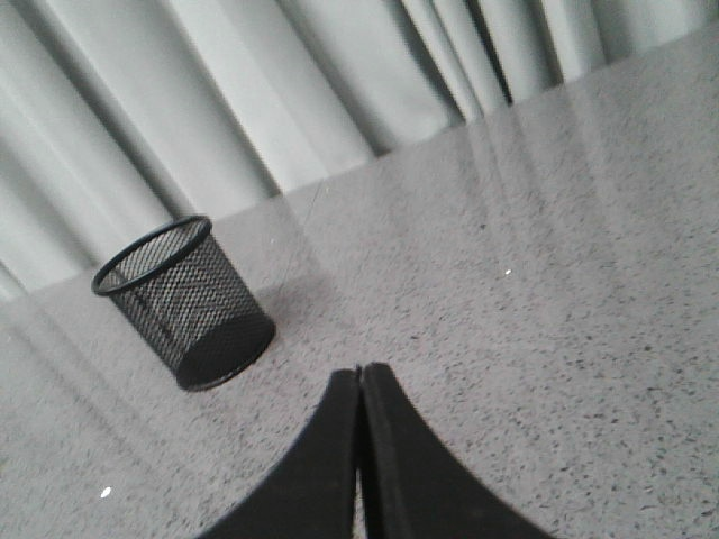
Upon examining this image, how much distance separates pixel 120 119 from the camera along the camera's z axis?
70.1 centimetres

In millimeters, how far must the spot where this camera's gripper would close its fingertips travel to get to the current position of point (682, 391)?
170

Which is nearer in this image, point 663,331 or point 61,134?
point 663,331

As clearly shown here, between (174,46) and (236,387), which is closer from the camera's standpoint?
(236,387)

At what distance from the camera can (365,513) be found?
0.097m

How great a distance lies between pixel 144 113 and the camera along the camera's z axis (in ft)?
2.183

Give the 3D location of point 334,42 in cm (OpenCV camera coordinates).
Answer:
(-3.4, -24.9, 63.7)

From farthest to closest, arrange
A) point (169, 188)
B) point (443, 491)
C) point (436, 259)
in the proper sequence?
point (169, 188) → point (436, 259) → point (443, 491)

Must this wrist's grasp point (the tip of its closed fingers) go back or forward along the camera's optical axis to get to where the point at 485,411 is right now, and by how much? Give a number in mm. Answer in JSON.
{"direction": "forward", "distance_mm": 143}

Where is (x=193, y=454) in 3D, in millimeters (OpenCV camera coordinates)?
(-101, 117, 329)

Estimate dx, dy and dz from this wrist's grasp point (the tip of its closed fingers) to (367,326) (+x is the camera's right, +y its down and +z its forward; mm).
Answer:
(2, 13, 245)

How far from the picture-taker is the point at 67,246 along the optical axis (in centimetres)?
79.5

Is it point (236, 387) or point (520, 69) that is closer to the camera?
point (236, 387)

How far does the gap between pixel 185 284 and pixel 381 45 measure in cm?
40.5

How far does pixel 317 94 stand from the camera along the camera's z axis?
637mm

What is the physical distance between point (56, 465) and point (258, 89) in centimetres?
43.0

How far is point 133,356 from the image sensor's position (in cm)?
47.9

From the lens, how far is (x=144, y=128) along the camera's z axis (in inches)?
26.58

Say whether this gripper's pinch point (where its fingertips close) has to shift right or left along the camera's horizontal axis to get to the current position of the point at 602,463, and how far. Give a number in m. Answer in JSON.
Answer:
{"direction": "right", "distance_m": 0.092}

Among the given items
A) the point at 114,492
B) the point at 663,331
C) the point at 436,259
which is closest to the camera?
the point at 663,331

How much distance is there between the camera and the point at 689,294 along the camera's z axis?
266mm

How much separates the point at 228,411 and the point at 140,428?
0.074m

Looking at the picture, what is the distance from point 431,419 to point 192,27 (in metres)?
0.531

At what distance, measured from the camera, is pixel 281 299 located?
0.450m

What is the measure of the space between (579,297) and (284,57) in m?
0.448

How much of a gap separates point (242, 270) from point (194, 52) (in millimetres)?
293

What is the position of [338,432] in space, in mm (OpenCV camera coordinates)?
(-4, 27, 85)
